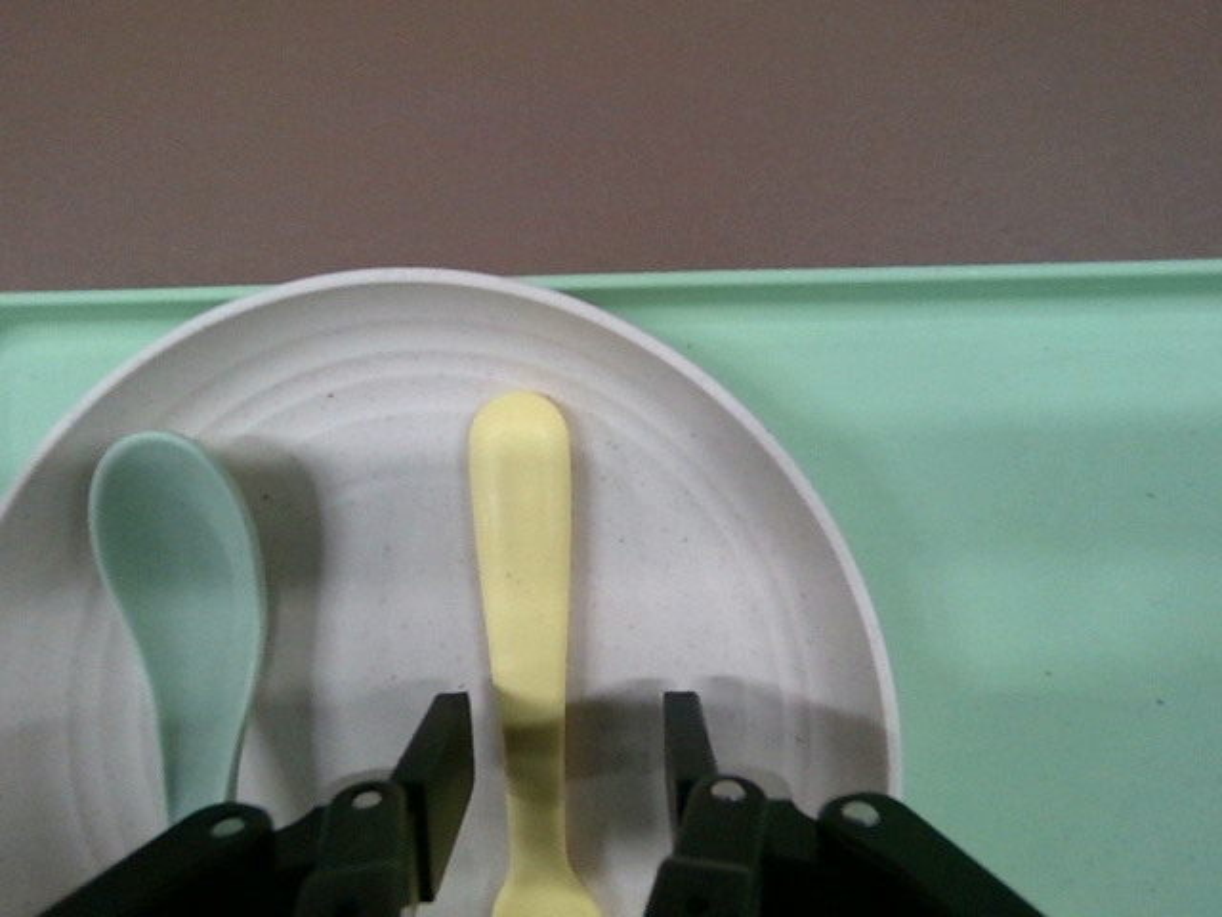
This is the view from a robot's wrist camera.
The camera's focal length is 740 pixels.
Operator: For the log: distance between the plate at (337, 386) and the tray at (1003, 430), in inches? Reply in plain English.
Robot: The straight-line distance between the plate at (337, 386) and the tray at (1003, 430) is 6.0 inches.
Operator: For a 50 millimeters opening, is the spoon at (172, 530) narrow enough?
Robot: yep
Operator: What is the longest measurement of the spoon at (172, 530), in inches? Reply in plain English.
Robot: The actual length of the spoon at (172, 530) is close to 2.9 inches.
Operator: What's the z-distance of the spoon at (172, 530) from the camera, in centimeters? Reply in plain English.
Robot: Looking through the camera, the spoon at (172, 530) is about 16.0 centimeters away.
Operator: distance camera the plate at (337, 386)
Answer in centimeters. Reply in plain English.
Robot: The z-distance from the camera to the plate at (337, 386) is 16.8 centimeters.
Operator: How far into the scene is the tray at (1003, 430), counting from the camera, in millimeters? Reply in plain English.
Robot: In this image, the depth of the tray at (1003, 430) is roughly 167 millimeters.
